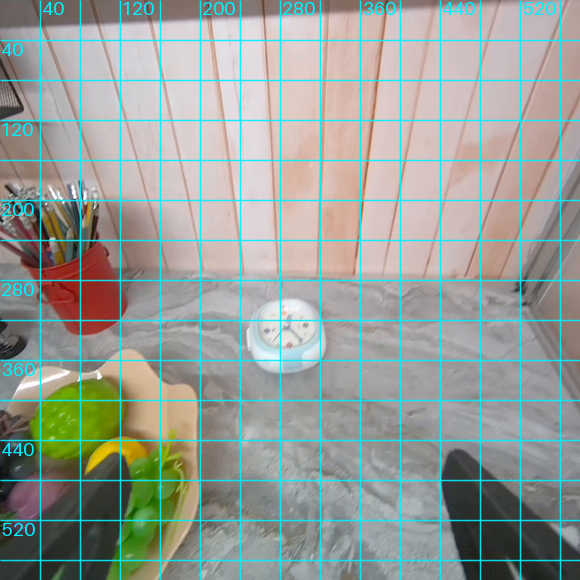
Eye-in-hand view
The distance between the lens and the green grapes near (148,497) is 0.251 m.
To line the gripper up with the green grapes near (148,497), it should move 0.104 m to the left and 0.164 m down.
